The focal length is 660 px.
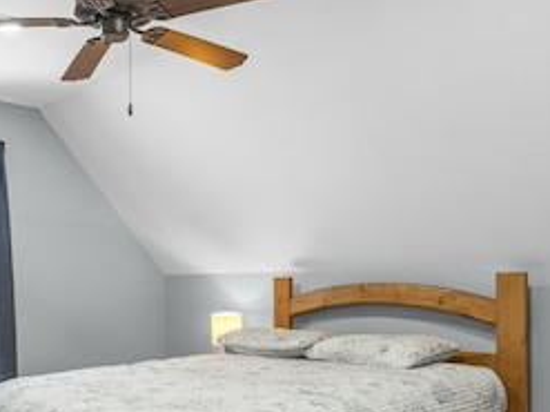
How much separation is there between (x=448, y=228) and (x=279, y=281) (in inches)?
50.8

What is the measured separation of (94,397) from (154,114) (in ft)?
6.84

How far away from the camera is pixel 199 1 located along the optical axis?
7.46 ft

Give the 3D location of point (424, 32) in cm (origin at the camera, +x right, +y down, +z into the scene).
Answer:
(59, -69, 294)

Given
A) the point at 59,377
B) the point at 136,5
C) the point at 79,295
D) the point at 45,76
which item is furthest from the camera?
the point at 79,295

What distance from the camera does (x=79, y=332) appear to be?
4796 millimetres

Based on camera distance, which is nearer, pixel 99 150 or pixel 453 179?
pixel 453 179

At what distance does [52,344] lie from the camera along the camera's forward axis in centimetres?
461

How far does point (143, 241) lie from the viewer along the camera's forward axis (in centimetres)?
531

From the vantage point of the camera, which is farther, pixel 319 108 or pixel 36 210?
pixel 36 210

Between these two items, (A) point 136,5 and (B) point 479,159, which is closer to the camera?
(A) point 136,5

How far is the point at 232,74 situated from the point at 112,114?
3.72 ft

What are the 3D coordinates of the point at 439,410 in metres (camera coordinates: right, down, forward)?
(0.68, 0.87, 2.81)

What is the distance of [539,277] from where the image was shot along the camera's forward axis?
347 cm

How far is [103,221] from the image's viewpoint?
16.7ft

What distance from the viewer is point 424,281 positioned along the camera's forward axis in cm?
390

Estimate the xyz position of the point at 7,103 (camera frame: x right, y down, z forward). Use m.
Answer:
(-1.88, -0.71, 4.55)

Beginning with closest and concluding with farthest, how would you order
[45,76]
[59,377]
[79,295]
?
[59,377]
[45,76]
[79,295]

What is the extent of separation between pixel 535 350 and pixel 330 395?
133 cm

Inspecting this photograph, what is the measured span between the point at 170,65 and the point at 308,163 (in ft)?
3.04

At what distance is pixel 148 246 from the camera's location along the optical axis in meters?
5.34

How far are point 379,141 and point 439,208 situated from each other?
47 centimetres

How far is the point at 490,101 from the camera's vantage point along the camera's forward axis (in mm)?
3029
